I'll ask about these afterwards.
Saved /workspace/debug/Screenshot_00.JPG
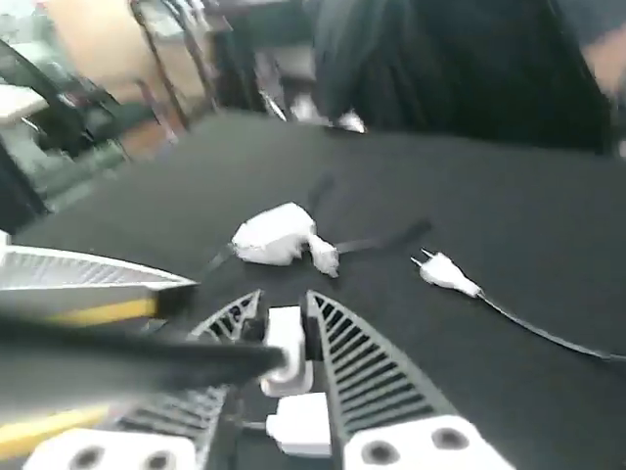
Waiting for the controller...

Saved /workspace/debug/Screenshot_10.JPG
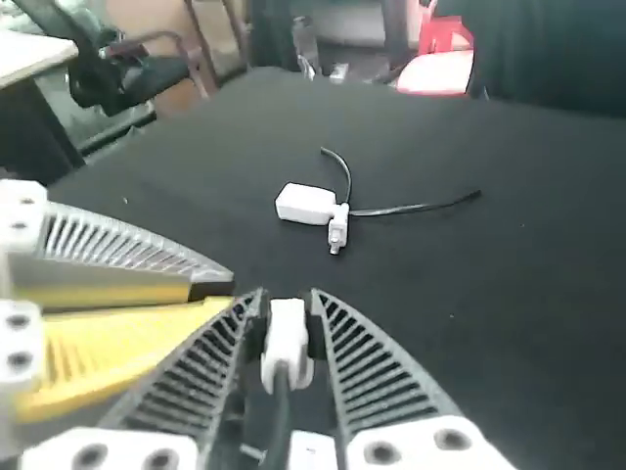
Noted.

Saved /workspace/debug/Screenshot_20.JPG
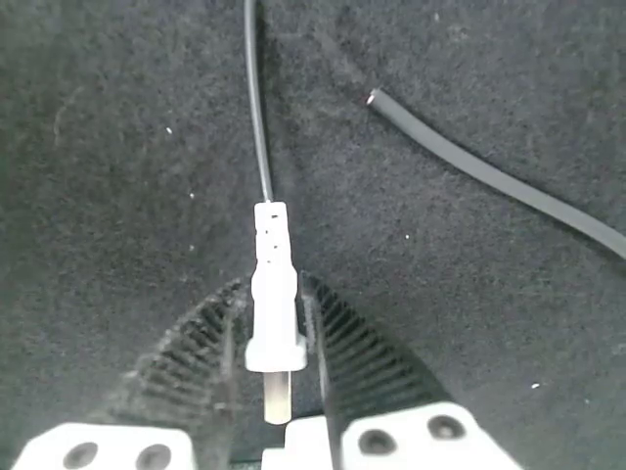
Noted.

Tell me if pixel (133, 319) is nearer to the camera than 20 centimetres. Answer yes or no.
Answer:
Yes.
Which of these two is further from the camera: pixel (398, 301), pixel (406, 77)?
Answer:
Pixel (398, 301).
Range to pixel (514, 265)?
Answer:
13.0 centimetres.
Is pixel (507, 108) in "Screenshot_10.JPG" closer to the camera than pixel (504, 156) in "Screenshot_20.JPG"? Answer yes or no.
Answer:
No.
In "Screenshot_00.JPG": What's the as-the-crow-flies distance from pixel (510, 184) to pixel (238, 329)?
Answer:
33.6 centimetres.
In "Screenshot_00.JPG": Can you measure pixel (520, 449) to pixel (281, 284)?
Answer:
19.9 centimetres.
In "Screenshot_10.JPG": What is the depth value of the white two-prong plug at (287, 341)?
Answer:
11.4 centimetres.
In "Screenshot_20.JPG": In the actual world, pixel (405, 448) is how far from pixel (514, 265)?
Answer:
7.6 centimetres.
